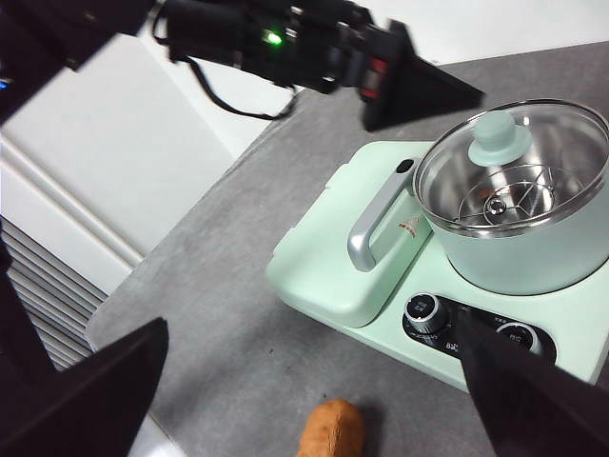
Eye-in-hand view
> I need to line up with the steel handle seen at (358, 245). How far sideways (m)?
right by 0.05 m
> What distance lies between the lid seen at (523, 164) and the tips of the gripper (m)?
0.29 m
> How far does the hand have to reach forward to get level with the steel handle (m)?
0.29 m
